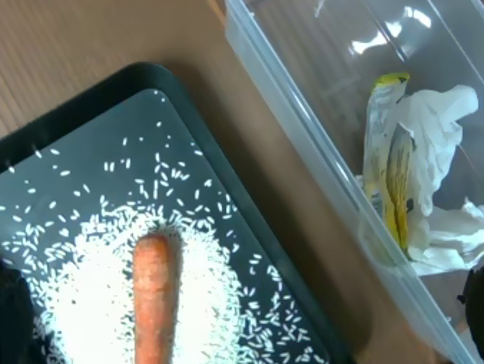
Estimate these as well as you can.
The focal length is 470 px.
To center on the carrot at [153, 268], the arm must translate left.
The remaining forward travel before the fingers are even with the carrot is 16.7 centimeters.
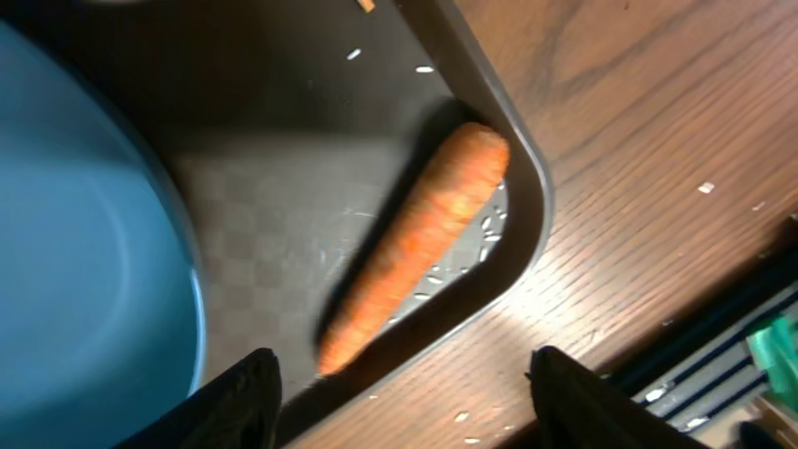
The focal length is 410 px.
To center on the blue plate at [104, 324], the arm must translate left.
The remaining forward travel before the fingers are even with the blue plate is 6.1 centimeters.
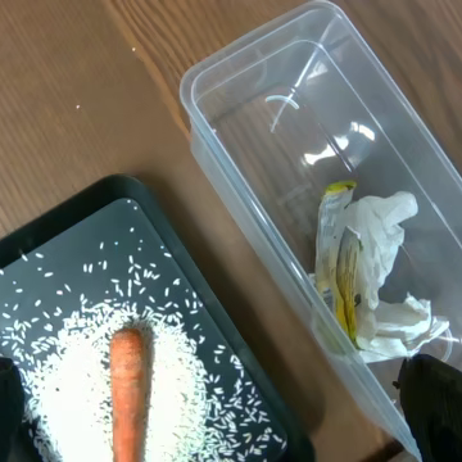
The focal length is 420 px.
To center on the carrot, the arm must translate left.
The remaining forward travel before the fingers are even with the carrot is 16.7 centimeters.
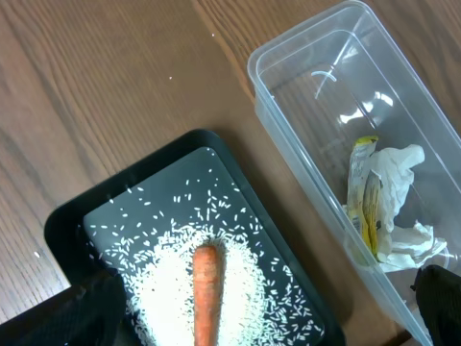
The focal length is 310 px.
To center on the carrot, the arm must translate left.
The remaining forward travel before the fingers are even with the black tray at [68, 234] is 18.3 centimeters.
